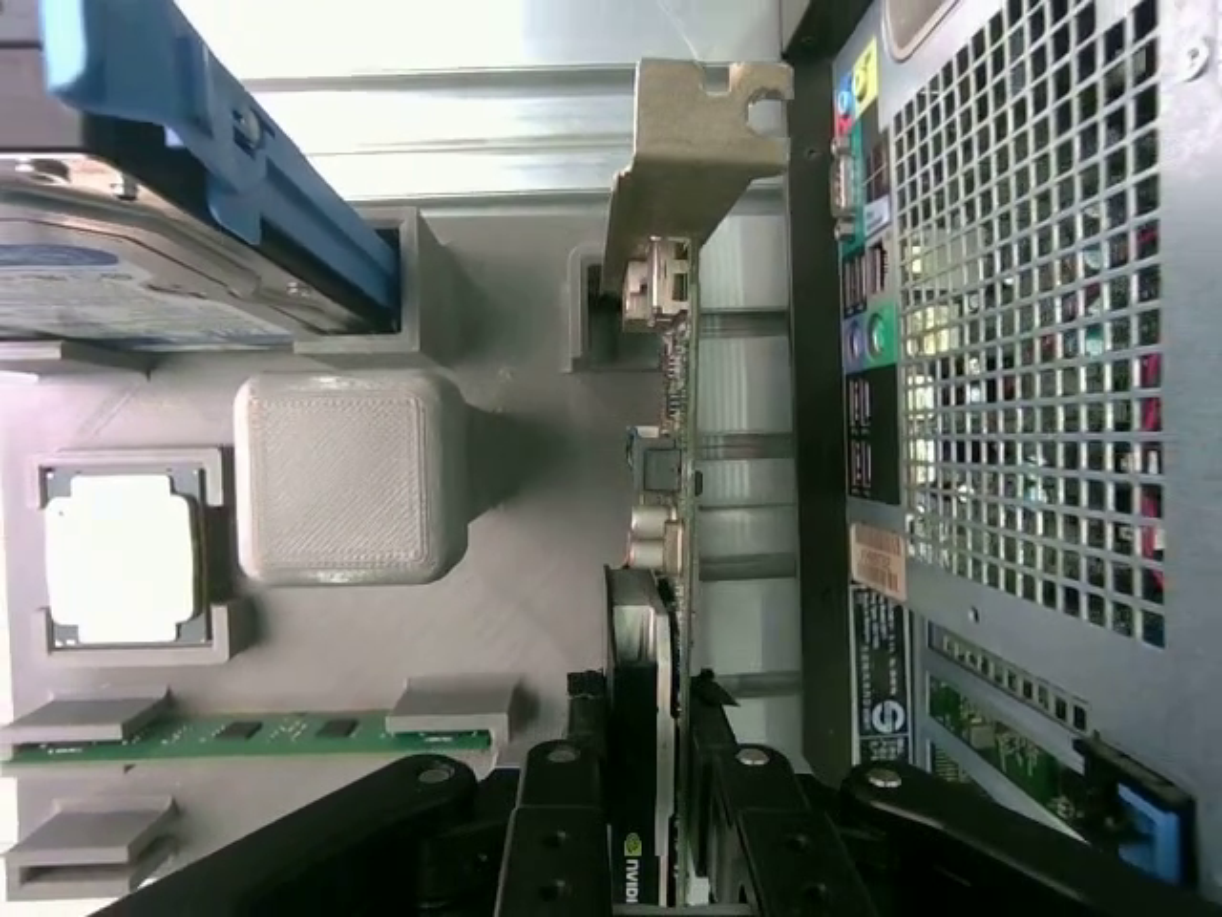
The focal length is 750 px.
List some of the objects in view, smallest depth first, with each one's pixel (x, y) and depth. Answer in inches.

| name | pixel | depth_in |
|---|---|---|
| hard drive | [147, 201] | 3.9 |
| computer case | [1007, 214] | 5.7 |
| green RAM stick | [247, 734] | 8.8 |

